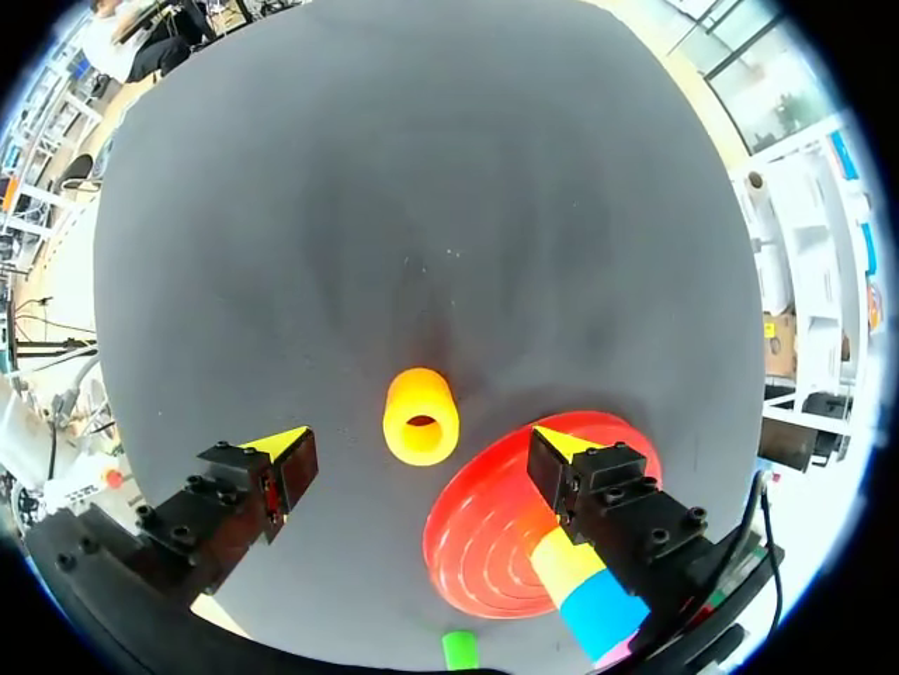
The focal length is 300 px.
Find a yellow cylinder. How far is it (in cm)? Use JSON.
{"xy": [419, 411], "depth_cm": 9.7}
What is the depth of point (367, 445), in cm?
14.9
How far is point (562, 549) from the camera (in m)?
0.12
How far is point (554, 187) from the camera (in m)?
0.15
